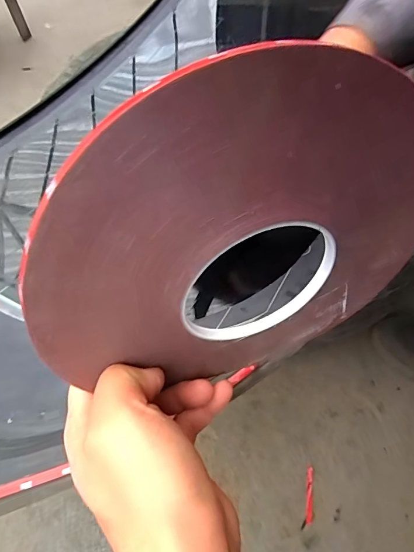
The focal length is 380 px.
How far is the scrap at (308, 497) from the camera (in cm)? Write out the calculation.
Endpoints: (310, 465), (303, 529)
Physical size ≈ 7.7 cm
Apparent size = sqrt((310 - 303)^2 + (529 - 465)^2) = 64 px
Depth = focal length * physical size / apparent size = 380 * 7.7 / 64 = 45.7 cm
